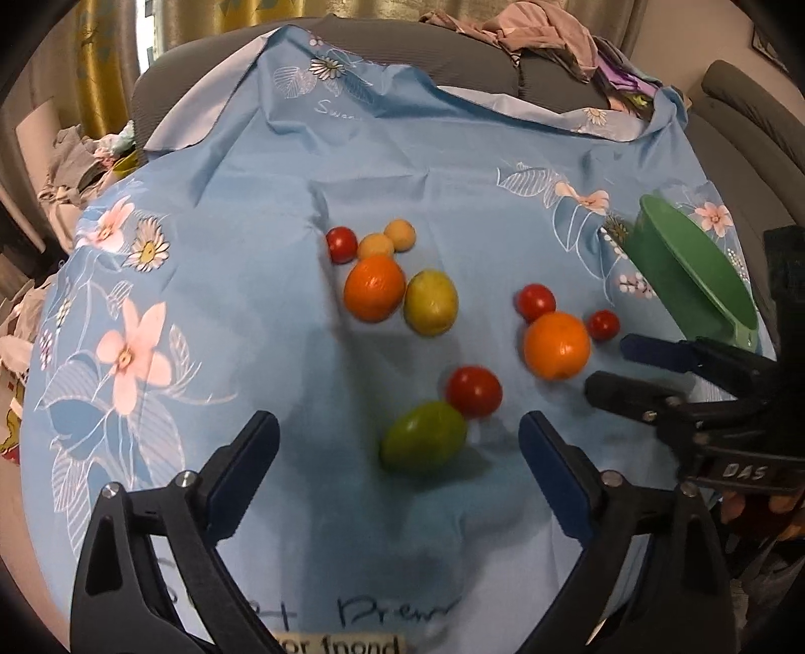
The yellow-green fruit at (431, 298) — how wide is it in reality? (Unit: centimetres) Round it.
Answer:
3
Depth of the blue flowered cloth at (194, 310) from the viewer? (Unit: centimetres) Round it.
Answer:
18
